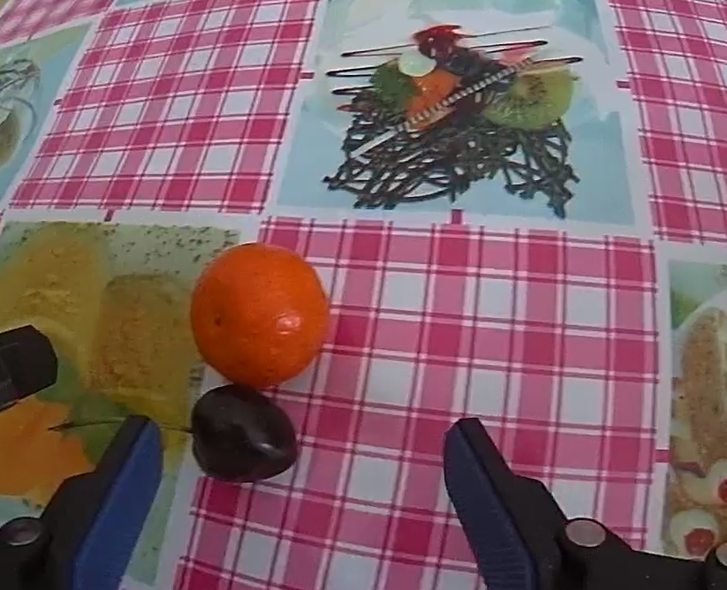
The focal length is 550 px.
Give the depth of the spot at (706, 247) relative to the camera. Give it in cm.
Roughly 14.3 cm from the viewpoint.
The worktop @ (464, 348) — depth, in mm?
The worktop @ (464, 348) sits about 146 mm away.
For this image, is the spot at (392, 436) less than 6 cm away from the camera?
nope
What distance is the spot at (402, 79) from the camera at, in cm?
That's 18.6 cm.
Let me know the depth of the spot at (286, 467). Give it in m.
It's roughly 0.132 m from the lens.
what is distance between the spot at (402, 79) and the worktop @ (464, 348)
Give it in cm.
It's about 10.2 cm.
